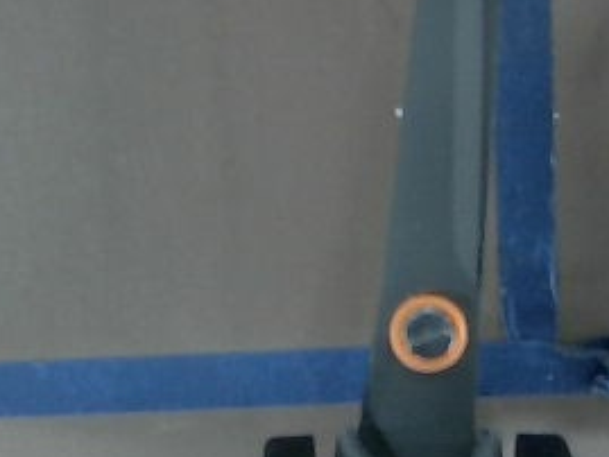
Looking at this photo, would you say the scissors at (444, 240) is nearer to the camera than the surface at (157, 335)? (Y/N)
Y
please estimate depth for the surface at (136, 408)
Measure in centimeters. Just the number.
18.7
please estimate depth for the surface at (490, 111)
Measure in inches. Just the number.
5.3
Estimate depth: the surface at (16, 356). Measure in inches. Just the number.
7.3
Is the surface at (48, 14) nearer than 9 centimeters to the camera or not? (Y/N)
N
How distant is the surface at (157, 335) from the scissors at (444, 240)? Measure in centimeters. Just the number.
6.7
